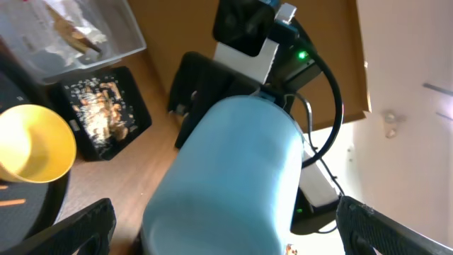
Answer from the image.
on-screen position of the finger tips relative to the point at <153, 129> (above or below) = below
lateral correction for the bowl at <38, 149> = left
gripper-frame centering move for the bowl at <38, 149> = left by 312 mm / down by 125 mm
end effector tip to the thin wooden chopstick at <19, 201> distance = 395 mm
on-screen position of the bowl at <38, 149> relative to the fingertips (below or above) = above
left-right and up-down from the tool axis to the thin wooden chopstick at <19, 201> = left by 305 mm / down by 172 mm
